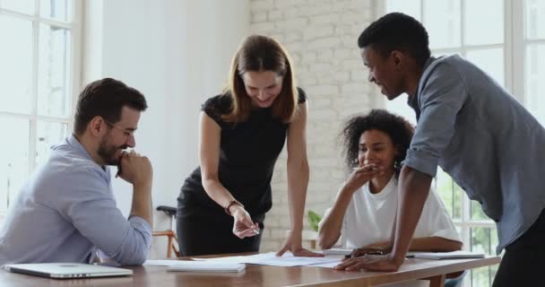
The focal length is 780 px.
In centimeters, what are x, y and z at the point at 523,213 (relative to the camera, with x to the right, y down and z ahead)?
(55, 15, 173)

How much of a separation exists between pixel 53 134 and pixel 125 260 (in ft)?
8.67

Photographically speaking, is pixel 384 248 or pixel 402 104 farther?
pixel 402 104

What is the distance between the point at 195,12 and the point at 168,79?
550mm

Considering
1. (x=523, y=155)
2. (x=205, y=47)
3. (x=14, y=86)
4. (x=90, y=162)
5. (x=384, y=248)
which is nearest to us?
(x=523, y=155)

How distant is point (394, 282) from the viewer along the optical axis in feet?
6.35

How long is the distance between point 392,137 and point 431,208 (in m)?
0.35

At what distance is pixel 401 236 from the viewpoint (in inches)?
74.8

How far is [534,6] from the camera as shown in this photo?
4.80m

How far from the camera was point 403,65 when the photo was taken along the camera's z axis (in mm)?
1939

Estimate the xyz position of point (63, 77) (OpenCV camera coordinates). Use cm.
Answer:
(-124, -39, 465)

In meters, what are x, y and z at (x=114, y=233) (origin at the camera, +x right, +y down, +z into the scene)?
(-0.41, 0.23, 2.03)

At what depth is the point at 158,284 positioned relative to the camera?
1.68 metres

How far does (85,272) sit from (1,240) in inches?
16.9

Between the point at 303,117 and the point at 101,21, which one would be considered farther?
the point at 101,21

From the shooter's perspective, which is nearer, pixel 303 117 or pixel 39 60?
pixel 303 117

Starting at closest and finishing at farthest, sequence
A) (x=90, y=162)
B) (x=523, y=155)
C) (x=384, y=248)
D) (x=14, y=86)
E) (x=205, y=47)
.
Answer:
(x=523, y=155), (x=90, y=162), (x=384, y=248), (x=14, y=86), (x=205, y=47)

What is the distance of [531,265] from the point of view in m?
1.71

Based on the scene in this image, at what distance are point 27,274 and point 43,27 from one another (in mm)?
2986

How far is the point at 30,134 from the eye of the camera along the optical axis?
443 cm

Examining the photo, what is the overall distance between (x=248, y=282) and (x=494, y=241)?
135 inches

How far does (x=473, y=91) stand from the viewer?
5.90 ft

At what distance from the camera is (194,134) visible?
209 inches
